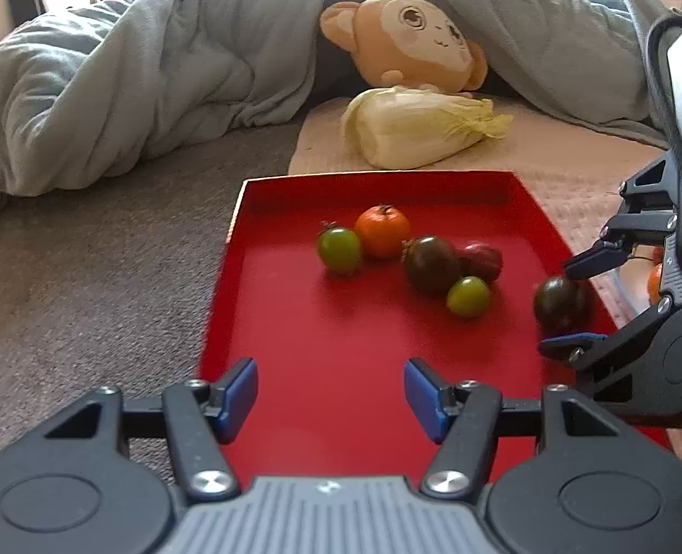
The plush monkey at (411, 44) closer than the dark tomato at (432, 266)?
no
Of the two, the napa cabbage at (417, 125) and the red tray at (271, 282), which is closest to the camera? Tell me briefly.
the red tray
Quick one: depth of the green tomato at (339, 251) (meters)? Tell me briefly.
I'd estimate 0.273 meters.
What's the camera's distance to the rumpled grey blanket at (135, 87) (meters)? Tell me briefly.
0.379 meters.
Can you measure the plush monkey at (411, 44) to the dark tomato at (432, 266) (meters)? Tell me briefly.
approx 0.321 meters
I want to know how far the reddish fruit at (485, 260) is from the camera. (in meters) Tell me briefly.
0.257 meters, roughly.
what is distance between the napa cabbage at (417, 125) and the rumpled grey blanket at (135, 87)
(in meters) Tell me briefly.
0.315 meters or so.
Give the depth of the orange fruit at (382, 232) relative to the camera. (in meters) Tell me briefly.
The camera is 0.282 meters from the orange fruit at (382, 232).
